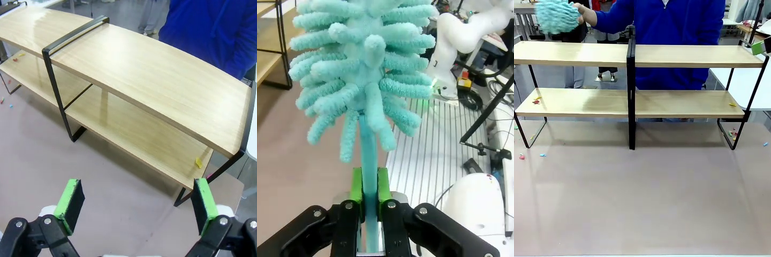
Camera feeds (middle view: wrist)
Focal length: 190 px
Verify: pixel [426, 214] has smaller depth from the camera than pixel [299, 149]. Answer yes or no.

yes

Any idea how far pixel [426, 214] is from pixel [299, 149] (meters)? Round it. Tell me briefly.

The distance of pixel [426, 214] from pixel [299, 149] is about 0.51 metres.

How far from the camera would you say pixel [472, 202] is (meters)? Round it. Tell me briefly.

From where the picture was taken, pixel [472, 202] is about 0.29 metres away.

